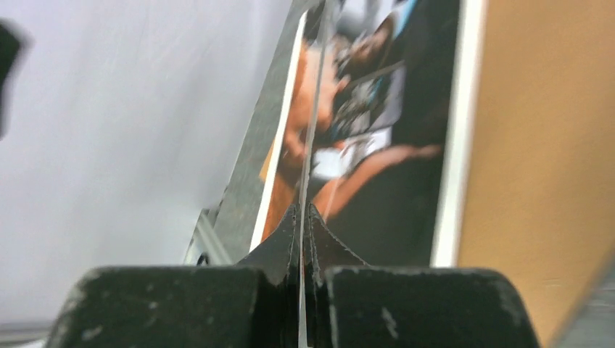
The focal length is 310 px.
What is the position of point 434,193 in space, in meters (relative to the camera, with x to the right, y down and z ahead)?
(0.108, 0.015, 0.265)

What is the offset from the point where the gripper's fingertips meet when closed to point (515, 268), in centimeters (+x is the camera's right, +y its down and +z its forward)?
(14.2, 4.6, 5.8)

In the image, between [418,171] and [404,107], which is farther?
[404,107]

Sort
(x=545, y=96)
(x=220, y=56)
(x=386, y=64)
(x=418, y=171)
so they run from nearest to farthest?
(x=545, y=96) → (x=418, y=171) → (x=386, y=64) → (x=220, y=56)

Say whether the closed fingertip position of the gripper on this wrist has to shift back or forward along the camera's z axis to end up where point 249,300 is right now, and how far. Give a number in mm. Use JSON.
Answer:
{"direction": "back", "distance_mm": 117}

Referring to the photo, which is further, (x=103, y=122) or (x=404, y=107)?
(x=103, y=122)

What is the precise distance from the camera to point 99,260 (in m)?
0.623

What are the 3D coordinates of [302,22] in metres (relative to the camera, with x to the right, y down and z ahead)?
(-0.006, -0.248, 0.509)

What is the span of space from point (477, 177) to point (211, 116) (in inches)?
20.60

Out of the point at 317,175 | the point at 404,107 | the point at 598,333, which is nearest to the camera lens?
the point at 598,333

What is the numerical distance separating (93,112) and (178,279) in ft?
2.026

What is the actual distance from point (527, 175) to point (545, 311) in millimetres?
87

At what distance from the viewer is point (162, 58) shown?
21.80 inches

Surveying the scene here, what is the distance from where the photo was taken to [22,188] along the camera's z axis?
517 mm

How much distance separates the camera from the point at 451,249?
0.797ft

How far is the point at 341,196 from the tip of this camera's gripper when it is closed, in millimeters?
208

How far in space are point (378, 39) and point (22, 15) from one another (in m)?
0.501

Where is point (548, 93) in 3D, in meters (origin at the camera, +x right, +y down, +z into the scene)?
(0.166, -0.056, 0.212)

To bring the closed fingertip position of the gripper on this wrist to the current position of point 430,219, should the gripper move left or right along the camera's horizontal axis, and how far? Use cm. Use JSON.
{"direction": "right", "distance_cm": 10.6}

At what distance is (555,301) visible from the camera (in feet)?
0.619

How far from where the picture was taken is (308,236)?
0.329 feet

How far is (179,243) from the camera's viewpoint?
2.297ft

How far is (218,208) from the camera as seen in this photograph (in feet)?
2.105

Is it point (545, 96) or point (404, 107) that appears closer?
point (545, 96)

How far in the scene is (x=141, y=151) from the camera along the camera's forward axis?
58.9 centimetres

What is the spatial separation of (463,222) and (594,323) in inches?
3.56

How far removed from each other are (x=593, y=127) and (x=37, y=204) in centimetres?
73.0
